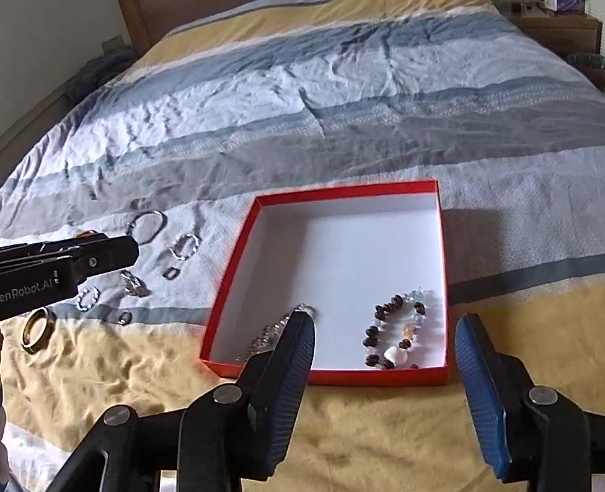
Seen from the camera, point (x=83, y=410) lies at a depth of 33 cm.
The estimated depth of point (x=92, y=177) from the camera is 77 cm.
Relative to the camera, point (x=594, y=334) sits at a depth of 23 cm.
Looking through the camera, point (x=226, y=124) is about 74 cm away.
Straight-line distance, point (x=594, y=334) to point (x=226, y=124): 71 cm.
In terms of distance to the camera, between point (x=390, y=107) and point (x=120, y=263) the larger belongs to point (x=390, y=107).
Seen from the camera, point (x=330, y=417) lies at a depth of 27 cm.
